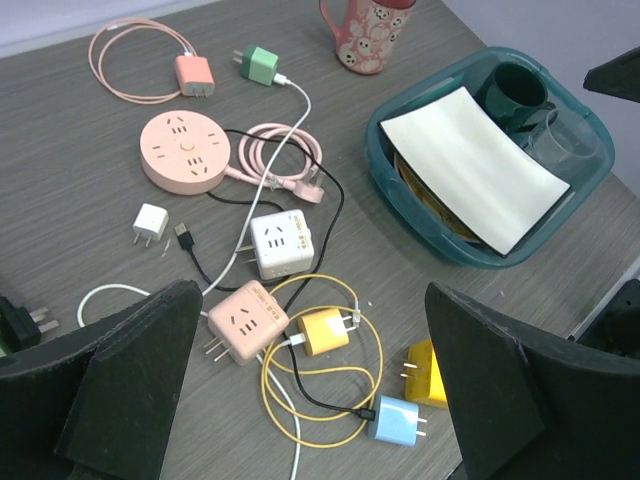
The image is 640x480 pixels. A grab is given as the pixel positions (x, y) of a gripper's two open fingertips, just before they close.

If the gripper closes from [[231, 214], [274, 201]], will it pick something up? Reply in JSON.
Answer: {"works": true}

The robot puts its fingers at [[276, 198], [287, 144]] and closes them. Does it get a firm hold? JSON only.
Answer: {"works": false, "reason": "blocked"}

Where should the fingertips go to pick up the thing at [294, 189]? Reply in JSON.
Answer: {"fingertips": [[249, 183], [268, 208]]}

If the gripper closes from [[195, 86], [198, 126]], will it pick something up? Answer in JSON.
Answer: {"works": false, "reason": "finger_hits_object"}

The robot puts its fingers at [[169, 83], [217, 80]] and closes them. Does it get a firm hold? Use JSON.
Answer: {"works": true}

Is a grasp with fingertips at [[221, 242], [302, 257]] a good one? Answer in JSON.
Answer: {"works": false, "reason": "finger_hits_object"}

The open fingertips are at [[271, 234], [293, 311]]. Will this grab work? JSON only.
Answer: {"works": false, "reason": "finger_hits_object"}

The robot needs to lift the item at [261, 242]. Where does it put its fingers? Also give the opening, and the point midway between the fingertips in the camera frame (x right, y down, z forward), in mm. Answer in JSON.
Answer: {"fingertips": [[242, 253], [313, 239]], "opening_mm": 80, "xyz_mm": [-46, 5, 431]}

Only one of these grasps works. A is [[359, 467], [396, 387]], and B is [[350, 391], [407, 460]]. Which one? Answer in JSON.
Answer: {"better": "B", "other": "off_balance"}

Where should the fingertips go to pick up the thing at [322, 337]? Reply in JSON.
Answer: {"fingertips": [[282, 445], [337, 392]]}

